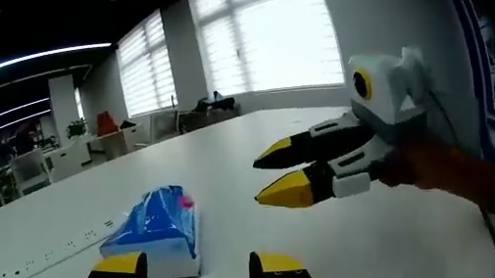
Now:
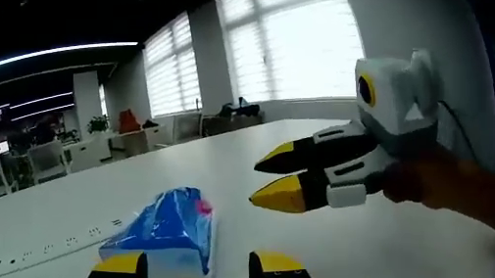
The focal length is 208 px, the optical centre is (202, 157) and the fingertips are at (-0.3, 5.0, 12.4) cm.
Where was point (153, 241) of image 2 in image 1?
[146, 234]
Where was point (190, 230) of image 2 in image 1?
[177, 223]
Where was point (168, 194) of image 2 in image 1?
[154, 193]
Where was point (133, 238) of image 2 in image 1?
[129, 233]
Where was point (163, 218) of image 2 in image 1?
[152, 214]
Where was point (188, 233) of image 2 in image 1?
[175, 225]
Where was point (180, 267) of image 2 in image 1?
[171, 254]
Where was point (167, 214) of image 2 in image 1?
[155, 210]
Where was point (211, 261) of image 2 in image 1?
[197, 248]
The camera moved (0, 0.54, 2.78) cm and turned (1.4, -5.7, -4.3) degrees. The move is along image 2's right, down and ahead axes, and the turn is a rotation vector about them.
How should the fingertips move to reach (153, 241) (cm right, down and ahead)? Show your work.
Same point in image 1: (146, 234)
Lens distortion: small
With the camera's turn undone = (146, 234) rotated by (-1.4, 5.7, 4.3) degrees = (162, 234)
Parallax in x = 162 - 153 = 9 px, too small to triangulate
Estimated depth ≈ 16.9 cm
Right of the camera ≈ -4.3 cm
Down from the camera ≈ 7.4 cm
Offset = (right, down, depth) - fingertips = (-4.3, 7.4, 16.9) - (-0.3, 5.0, 12.4) = (-4.0, 2.4, 4.5) cm
Between the fingers? no
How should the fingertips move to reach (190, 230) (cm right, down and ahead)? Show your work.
Same point in image 1: (177, 223)
Lens distortion: small
With the camera's turn undone = (177, 223) rotated by (-1.4, 5.7, 4.3) degrees = (193, 227)
Parallax in x = 193 - 190 = 3 px, too small to triangulate
Estimated depth ≈ 18.4 cm
Right of the camera ≈ -1.1 cm
Down from the camera ≈ 6.8 cm
Offset = (right, down, depth) - fingertips = (-1.1, 6.8, 18.4) - (-0.3, 5.0, 12.4) = (-0.8, 1.8, 6.0) cm
Between the fingers? no
